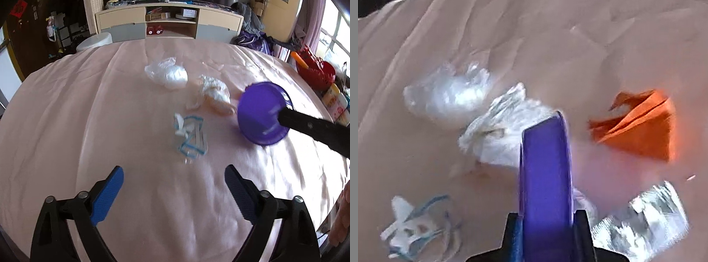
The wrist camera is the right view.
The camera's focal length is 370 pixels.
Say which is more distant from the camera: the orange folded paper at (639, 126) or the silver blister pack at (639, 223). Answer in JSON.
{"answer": "orange folded paper"}
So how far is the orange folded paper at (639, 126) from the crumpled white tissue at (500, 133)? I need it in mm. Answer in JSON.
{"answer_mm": 74}
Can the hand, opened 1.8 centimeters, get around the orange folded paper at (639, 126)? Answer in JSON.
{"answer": false}
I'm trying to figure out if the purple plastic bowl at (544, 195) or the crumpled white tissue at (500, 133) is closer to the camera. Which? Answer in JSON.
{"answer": "purple plastic bowl"}
